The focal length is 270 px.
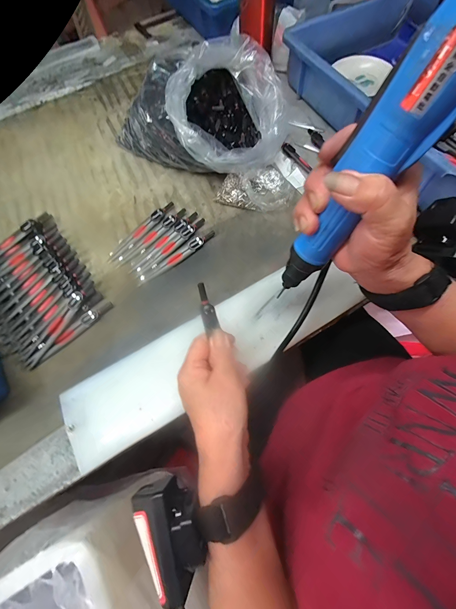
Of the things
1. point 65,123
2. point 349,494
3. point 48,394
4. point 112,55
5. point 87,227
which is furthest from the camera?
point 112,55

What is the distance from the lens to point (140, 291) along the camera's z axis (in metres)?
0.368

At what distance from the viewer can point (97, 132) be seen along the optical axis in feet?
1.637

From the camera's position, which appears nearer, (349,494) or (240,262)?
(349,494)

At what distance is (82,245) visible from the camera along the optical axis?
0.410m

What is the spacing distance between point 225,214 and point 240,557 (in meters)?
0.390

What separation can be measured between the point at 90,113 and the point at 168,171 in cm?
23.0

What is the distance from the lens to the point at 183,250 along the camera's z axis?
1.249 feet

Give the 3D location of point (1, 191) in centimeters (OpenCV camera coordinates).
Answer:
(-38.7, -19.4, 45.7)

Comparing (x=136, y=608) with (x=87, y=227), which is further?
(x=87, y=227)

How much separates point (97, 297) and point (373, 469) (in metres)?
0.360

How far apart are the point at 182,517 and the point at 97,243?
1.205ft

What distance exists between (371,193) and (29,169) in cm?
56.7

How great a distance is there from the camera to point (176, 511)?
0.189 meters

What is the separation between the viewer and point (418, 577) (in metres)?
0.129

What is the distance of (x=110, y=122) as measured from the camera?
0.511 metres

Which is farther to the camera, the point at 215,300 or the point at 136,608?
the point at 215,300

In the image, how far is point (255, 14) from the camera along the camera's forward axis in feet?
1.439

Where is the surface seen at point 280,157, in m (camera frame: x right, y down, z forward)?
(0.090, -0.251, 0.456)

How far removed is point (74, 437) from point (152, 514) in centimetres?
16.1

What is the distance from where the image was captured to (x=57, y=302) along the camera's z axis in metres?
0.347

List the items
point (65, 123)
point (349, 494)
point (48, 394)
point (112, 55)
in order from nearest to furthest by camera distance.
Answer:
point (349, 494) → point (48, 394) → point (65, 123) → point (112, 55)

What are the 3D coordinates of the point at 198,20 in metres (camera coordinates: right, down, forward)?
(-0.063, -0.603, 0.566)
